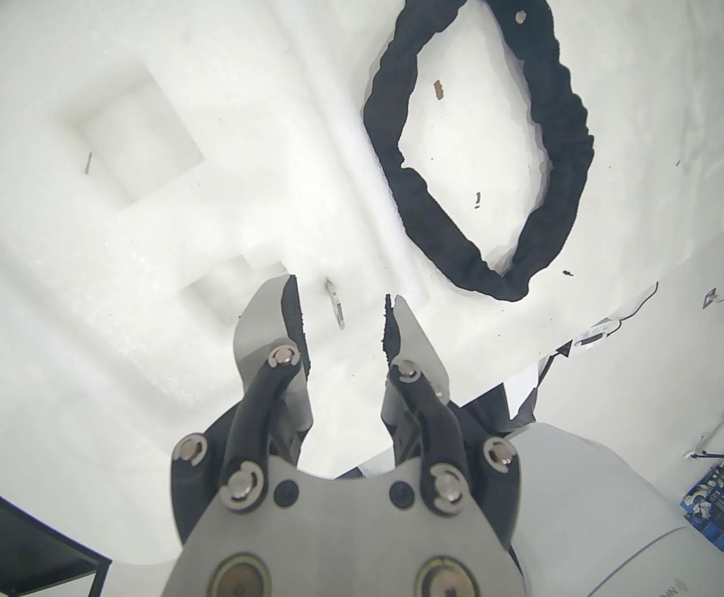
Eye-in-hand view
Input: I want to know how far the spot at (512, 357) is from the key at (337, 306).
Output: 21cm
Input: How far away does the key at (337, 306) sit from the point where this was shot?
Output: It's 21cm away.
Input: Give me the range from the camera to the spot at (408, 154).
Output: Its depth is about 18cm.
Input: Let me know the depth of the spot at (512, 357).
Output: Approximately 29cm.
